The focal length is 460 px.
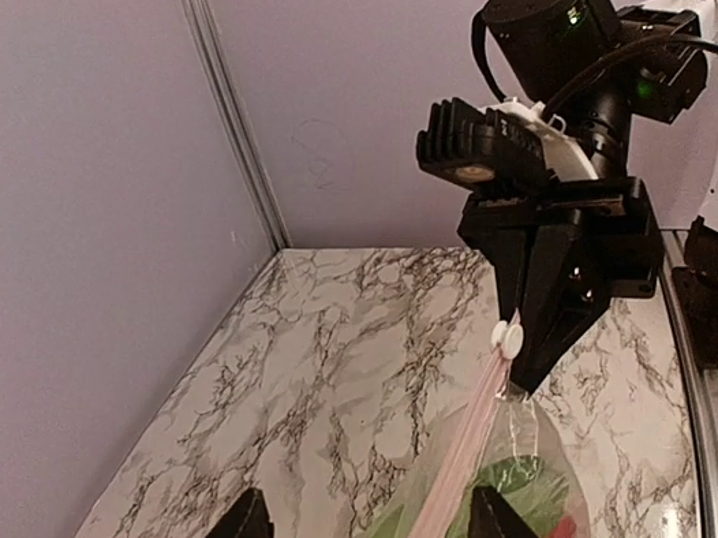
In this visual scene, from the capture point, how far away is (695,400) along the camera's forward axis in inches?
16.54

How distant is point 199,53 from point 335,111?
0.27 metres

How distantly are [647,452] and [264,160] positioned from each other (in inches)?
31.32

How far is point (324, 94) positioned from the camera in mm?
747

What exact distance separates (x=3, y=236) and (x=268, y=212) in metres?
0.55

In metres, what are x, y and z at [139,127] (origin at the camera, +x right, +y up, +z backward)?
(-0.336, 0.216, -0.630)

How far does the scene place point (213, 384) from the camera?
654 mm

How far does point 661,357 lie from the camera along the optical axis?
484mm

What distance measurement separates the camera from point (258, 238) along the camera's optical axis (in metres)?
0.91

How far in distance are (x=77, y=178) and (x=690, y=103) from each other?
0.67 metres

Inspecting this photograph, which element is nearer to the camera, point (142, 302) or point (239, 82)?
point (142, 302)

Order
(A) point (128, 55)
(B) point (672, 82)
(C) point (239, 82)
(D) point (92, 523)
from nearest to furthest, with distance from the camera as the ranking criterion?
(B) point (672, 82)
(D) point (92, 523)
(A) point (128, 55)
(C) point (239, 82)

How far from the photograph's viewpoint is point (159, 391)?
0.66 meters

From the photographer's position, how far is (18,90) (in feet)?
1.44

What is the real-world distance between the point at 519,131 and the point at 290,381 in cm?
52.8

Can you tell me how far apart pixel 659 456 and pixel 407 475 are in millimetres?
276

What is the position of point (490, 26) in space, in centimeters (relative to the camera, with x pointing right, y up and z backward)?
(6.9, 12.8, -21.4)

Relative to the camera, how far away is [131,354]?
617mm

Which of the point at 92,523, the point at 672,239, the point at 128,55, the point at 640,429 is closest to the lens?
the point at 640,429

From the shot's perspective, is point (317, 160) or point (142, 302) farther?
point (317, 160)

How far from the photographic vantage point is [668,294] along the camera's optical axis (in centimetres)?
56.3

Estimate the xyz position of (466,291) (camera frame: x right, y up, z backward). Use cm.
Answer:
(16.4, -3.4, -69.2)

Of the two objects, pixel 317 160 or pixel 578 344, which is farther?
pixel 317 160
